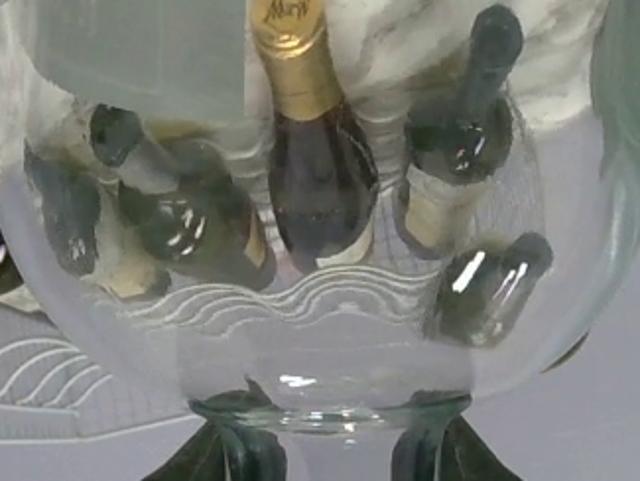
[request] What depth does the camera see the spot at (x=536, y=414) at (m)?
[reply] 0.654 m
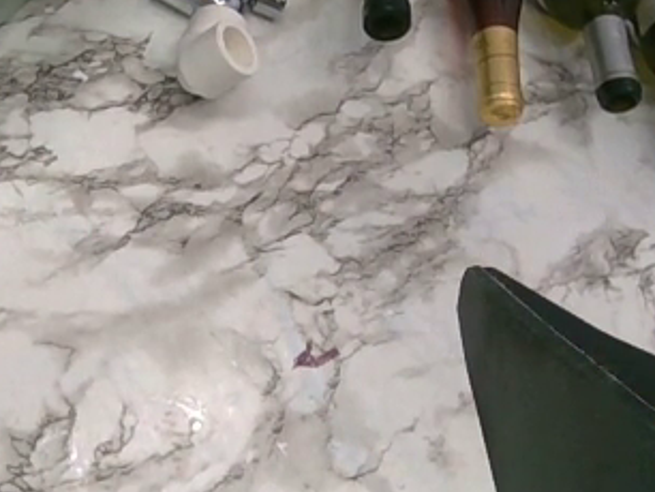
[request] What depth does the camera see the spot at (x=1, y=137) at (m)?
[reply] 0.412 m
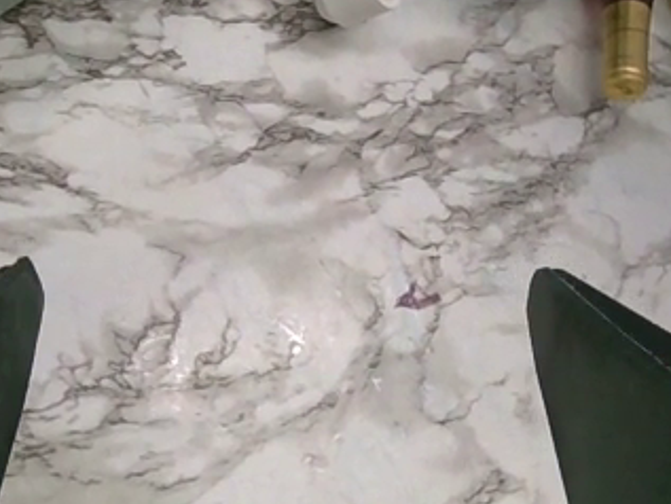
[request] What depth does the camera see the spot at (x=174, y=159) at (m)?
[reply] 0.392 m
